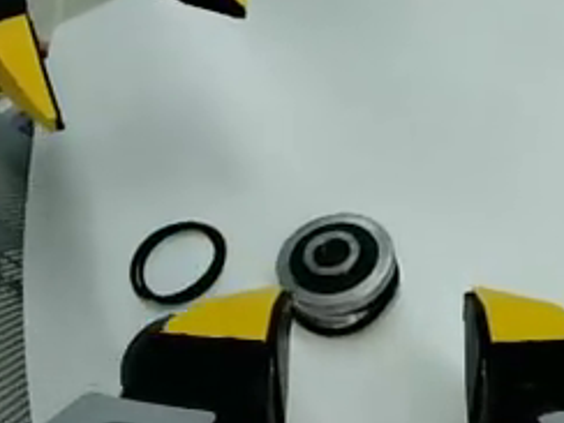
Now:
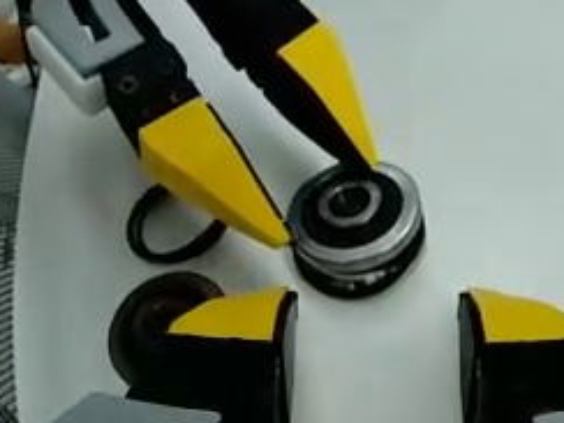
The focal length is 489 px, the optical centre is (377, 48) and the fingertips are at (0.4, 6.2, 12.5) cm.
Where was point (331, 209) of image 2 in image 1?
[315, 258]
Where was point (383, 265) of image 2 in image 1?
[363, 307]
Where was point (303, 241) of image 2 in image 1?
[291, 285]
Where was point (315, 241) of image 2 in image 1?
[301, 286]
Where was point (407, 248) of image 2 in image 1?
[384, 292]
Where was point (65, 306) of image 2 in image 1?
[75, 340]
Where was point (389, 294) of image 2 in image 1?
[368, 332]
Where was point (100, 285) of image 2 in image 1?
[107, 321]
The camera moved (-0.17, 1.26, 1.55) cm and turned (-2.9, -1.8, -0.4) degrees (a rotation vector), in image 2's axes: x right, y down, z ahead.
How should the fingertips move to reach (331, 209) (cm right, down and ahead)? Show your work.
Match in image 1: (315, 258)
Lens distortion: too large to triangulate
Depth ≈ 14.2 cm
Right of the camera ≈ -1.4 cm
Down from the camera ≈ 4.9 cm
From the fingertips = (right, down, depth) − fingertips = (-1.4, 4.9, 14.2) − (0.4, 6.2, 12.5) = (-1.8, -1.3, 1.7) cm
Between the fingers? no
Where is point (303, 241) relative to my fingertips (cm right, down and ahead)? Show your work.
Match in image 1: (291, 285)
Lens distortion: too large to triangulate
Depth ≈ 13.5 cm
Right of the camera ≈ -2.2 cm
Down from the camera ≈ 5.7 cm
From the fingertips = (right, down, depth) − fingertips = (-2.2, 5.7, 13.5) − (0.4, 6.2, 12.5) = (-2.6, -0.5, 1.0) cm
Between the fingers? maybe
